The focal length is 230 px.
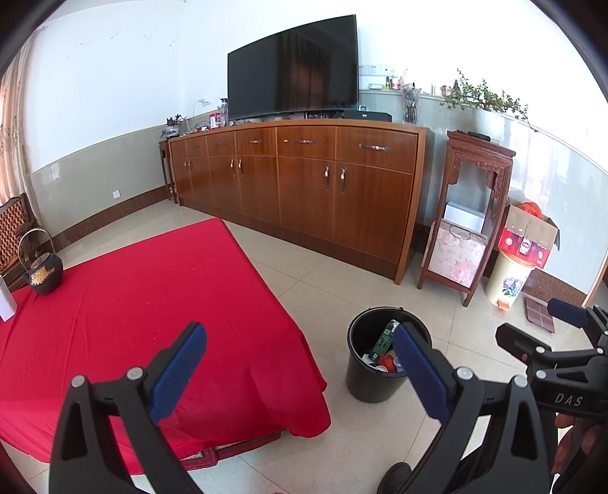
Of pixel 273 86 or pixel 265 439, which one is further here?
pixel 273 86

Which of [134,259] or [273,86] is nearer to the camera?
[134,259]

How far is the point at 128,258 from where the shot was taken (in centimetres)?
52.5

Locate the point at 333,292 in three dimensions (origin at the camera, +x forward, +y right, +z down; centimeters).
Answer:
(109.4, 17.5, 15.7)

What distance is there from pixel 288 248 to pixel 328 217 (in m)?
0.35

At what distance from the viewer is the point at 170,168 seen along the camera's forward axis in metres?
2.17

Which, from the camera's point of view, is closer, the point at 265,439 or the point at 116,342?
the point at 116,342

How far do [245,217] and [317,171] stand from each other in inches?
29.07

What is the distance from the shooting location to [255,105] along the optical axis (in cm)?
146.6

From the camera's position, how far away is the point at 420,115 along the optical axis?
980 mm

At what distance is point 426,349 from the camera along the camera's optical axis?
0.269ft

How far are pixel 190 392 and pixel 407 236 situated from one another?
1017 millimetres

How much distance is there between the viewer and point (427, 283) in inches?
43.63

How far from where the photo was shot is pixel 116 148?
1.81 m

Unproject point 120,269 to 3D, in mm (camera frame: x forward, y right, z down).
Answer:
(480, -462, 25)

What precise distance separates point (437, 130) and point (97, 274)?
5.286 feet

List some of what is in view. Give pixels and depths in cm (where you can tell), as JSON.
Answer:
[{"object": "red cloth", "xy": [144, 304], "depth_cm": 37.7}, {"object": "open cardboard box", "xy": [530, 232]}, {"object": "carved wooden stand", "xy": [471, 213], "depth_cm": 90.9}, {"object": "dark television", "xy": [295, 65], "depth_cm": 113.3}, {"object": "cream pedal bin", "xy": [507, 279]}, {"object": "long wooden sideboard", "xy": [304, 179], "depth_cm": 120.0}]

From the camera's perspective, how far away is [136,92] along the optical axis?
1.68 meters
